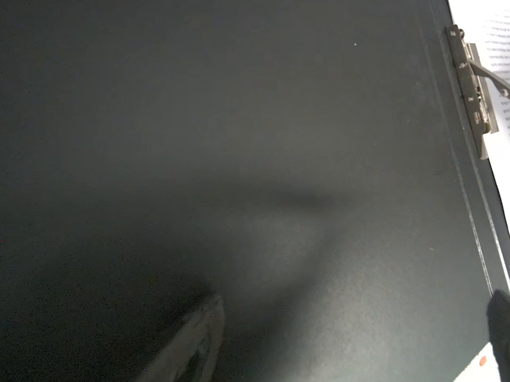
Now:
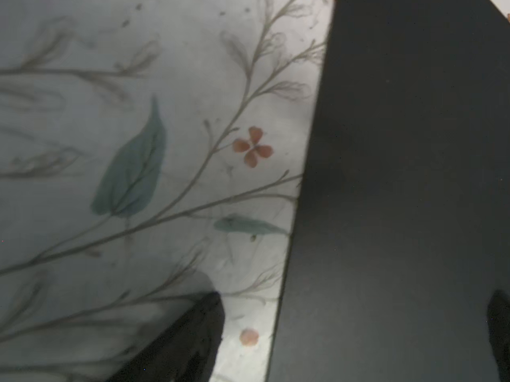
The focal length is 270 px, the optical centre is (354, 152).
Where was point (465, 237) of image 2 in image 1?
[306, 105]
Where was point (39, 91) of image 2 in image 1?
out of view
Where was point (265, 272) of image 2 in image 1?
out of view
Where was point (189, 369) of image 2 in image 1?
on the gripper
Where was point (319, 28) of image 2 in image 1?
out of view
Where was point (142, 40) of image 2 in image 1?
out of view
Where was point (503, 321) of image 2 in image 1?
on the gripper
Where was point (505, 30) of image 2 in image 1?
out of view
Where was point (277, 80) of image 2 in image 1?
out of view
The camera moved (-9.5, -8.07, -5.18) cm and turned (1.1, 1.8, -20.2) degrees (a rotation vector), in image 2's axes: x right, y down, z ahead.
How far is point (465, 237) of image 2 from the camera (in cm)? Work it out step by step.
Same point in image 1: (306, 105)
Lens distortion: small, but non-square pixels can throw off triangulation
Depth ≈ 18.4 cm
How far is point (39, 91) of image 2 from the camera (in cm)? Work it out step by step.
Same point in image 1: out of view, so can't triangulate
Depth ≈ 7.1 cm
